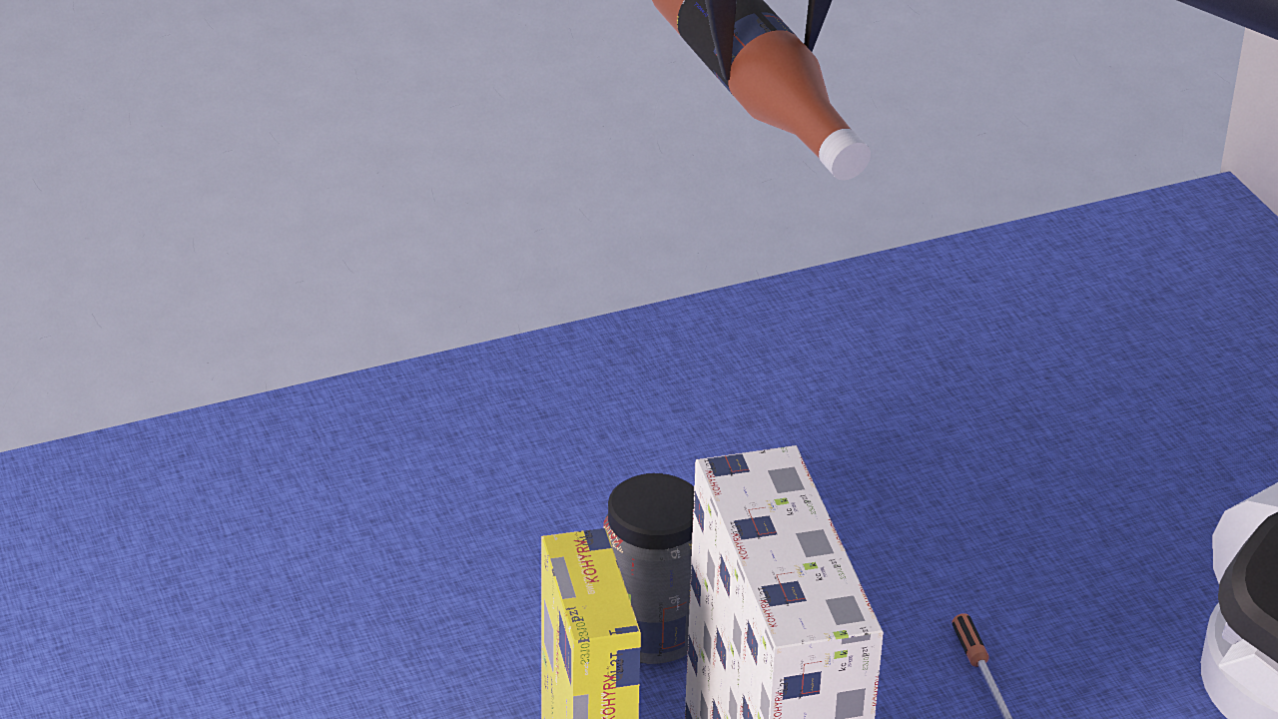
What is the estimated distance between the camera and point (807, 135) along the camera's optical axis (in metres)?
1.874

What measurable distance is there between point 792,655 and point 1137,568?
0.433m

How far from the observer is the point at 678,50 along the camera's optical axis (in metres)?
3.929

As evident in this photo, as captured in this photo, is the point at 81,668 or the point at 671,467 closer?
the point at 81,668

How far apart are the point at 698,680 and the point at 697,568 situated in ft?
0.249

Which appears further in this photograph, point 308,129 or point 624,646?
point 308,129

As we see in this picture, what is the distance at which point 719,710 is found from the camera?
156.0cm

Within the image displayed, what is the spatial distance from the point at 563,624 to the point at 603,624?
2.7cm

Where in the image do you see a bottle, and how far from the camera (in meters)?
[774, 79], 1.892 meters

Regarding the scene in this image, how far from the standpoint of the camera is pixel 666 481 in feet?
5.484

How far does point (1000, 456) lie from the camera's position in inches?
73.60

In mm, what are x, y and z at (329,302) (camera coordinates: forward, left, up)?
(3433, 379, 70)

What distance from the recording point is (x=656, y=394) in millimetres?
1915

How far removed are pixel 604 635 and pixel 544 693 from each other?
0.454 ft

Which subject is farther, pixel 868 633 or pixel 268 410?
pixel 268 410

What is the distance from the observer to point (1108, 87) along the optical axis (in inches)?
152.50

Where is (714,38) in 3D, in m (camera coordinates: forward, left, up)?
(1.892, -0.051, 0.217)

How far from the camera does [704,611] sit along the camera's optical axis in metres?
1.564
